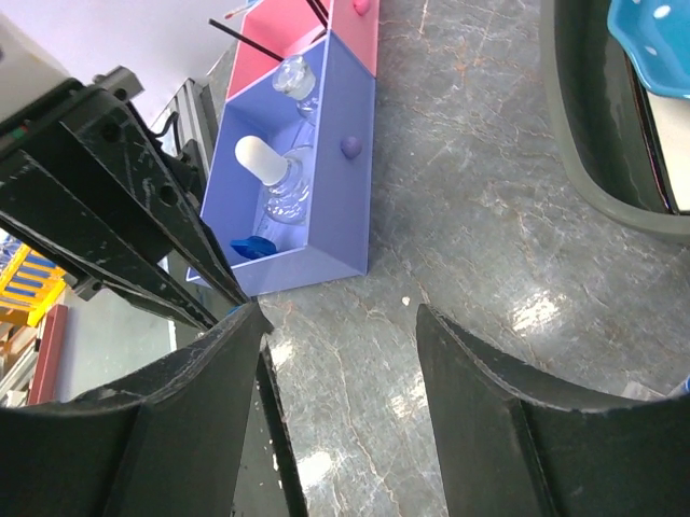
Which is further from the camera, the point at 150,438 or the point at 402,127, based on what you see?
the point at 402,127

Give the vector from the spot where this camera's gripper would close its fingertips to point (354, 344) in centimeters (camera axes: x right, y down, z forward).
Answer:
(1.1, 4.9, 20.0)

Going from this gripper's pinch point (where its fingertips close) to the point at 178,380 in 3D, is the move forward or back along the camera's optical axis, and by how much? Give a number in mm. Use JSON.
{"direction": "back", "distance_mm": 66}

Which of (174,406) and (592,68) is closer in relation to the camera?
(174,406)

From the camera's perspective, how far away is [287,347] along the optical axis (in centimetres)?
39.7

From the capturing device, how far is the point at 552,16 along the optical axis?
0.254 metres

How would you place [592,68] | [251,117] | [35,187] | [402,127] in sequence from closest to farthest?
[35,187] → [592,68] → [402,127] → [251,117]

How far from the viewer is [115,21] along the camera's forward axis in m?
0.717

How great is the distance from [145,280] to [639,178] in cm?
27.0

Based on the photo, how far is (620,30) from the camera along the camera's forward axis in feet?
0.746

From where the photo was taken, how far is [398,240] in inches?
13.99

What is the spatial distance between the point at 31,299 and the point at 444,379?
3.456 ft

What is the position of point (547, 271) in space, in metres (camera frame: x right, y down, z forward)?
(0.131, 0.008, 0.270)

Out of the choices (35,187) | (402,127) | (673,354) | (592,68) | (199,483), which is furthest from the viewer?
(402,127)

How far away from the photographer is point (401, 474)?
286mm

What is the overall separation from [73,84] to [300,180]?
221mm

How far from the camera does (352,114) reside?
398 millimetres

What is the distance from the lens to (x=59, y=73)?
16.1 centimetres

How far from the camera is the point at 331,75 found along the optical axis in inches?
14.95

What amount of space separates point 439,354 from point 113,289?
0.546 feet

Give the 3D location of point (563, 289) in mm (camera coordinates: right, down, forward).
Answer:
(136, 18, 259)

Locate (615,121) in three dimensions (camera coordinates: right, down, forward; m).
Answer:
(0.171, -0.087, 0.262)

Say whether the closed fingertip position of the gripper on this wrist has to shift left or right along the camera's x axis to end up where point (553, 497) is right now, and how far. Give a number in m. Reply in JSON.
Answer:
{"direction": "right", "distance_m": 0.033}

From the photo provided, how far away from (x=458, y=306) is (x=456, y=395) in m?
0.208

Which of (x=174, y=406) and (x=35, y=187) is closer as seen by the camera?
(x=174, y=406)

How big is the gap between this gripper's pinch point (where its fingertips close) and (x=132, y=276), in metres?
0.093

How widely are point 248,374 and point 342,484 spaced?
226 millimetres
